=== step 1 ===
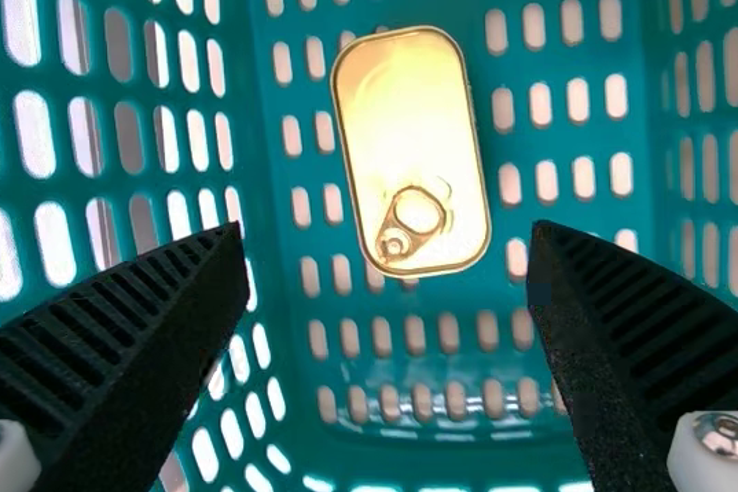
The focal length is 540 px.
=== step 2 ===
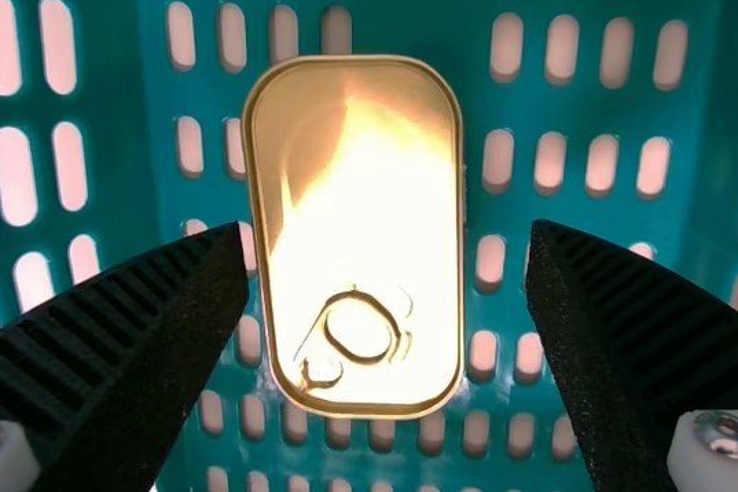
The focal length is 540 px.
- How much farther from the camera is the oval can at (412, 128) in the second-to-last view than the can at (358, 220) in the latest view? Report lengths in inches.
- 3.1 in
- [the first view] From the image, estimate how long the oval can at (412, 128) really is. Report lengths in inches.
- 4.1 in
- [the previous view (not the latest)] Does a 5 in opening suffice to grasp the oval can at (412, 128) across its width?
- yes
